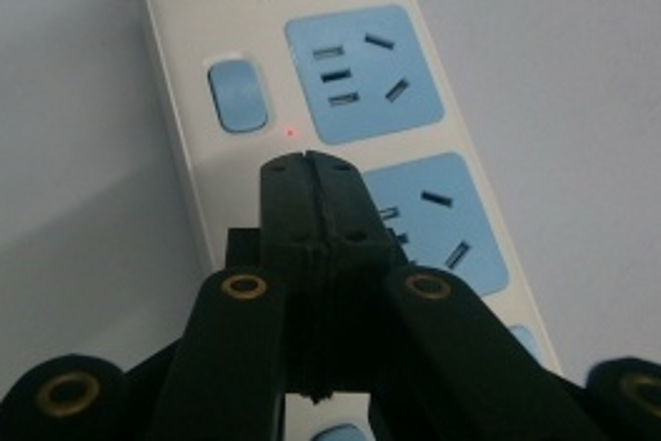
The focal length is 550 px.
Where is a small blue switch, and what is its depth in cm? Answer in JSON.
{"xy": [231, 76], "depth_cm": 12.9}
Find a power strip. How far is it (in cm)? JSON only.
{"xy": [301, 68], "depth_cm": 13.2}
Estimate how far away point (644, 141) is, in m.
0.179
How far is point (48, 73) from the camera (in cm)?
15.3
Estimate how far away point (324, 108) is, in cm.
13.0
